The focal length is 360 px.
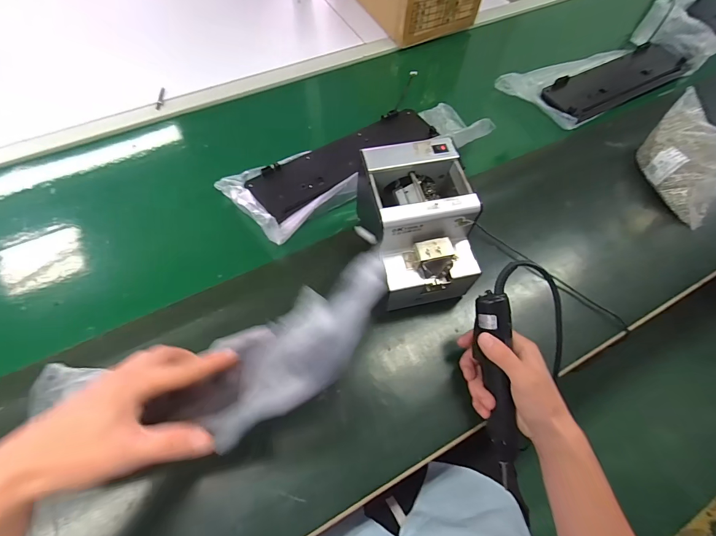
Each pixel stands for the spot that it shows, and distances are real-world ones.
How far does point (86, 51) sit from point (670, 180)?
1.432m

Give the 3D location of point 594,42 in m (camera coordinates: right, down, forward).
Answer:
(1.006, -0.961, 1.520)

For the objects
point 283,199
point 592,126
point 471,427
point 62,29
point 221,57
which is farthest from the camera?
point 221,57

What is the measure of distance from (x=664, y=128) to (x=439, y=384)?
61.2 centimetres

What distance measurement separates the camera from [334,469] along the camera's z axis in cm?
42.5

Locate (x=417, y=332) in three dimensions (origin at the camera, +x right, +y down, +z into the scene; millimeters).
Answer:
(84, 91, 506)

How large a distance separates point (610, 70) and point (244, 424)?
975 millimetres

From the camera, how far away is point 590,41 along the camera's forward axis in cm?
154.5

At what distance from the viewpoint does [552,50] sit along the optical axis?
175.9 centimetres

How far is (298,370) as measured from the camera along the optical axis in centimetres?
27.7

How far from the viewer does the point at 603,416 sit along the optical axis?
4.907ft

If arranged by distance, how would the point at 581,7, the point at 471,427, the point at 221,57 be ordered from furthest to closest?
1. the point at 581,7
2. the point at 221,57
3. the point at 471,427

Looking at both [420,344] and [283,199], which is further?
[283,199]

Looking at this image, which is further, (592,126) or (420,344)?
(592,126)

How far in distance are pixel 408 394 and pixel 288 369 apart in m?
0.243

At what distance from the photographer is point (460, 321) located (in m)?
0.519

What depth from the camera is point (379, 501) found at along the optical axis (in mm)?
543

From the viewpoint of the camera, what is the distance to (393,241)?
1.512 ft

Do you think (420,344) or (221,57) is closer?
(420,344)

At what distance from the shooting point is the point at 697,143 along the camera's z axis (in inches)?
23.92

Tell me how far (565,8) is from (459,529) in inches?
82.43

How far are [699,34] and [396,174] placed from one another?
0.835 metres

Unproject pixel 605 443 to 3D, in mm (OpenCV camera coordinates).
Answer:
(1053, 747, 1520)
